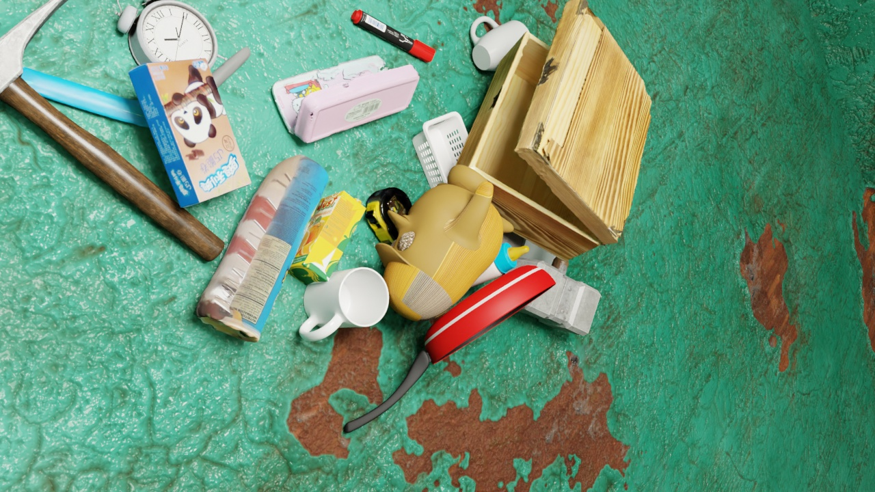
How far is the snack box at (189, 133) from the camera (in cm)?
69.3
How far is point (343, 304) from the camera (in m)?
0.761
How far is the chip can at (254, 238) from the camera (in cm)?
75.8
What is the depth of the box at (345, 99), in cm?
87.1
